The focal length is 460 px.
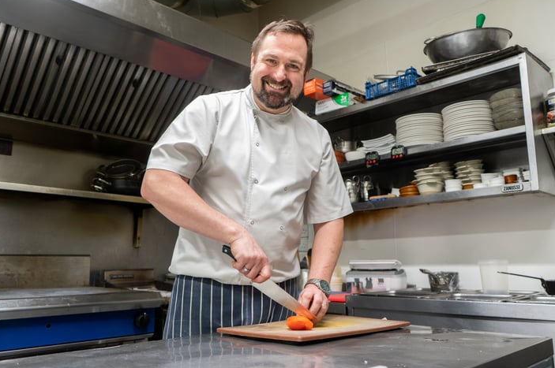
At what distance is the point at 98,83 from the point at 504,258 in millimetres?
2422

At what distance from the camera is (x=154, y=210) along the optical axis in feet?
10.6

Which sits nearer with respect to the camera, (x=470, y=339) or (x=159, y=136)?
(x=470, y=339)

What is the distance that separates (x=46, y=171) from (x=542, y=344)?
2.70m

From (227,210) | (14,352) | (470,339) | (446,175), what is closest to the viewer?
(470,339)

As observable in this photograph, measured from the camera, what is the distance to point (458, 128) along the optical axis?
7.49 ft

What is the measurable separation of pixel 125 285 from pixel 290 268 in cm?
191

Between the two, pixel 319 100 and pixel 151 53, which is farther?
pixel 319 100

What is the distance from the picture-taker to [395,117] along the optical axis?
115 inches

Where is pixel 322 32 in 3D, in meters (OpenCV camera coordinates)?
(0.36, -1.20, 3.64)

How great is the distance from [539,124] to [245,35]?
9.17ft

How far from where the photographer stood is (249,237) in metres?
1.15

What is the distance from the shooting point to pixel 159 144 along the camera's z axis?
51.6 inches

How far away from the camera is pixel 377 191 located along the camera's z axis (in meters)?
2.75

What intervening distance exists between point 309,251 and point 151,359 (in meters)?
2.27

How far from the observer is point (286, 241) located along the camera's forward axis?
143 centimetres

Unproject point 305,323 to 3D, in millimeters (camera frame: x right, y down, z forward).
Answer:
(66, 333, 1088)

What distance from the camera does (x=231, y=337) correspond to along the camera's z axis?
1.12 m

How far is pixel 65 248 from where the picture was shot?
280 cm

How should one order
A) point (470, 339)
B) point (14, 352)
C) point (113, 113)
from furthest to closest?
point (113, 113), point (14, 352), point (470, 339)

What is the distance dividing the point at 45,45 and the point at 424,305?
225 cm

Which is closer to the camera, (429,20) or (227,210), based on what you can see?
(227,210)

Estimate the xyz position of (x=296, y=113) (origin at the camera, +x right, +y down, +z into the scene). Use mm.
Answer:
(68, -251, 1638)
